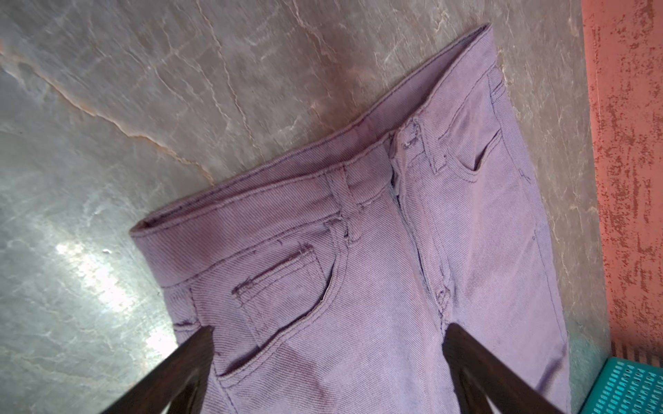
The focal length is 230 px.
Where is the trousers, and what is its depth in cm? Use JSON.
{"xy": [383, 236], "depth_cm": 18.3}
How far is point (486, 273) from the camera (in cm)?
25.0
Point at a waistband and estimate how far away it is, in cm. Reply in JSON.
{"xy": [284, 196], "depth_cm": 15.2}
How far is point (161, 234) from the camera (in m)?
0.125
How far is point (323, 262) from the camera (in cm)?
16.7
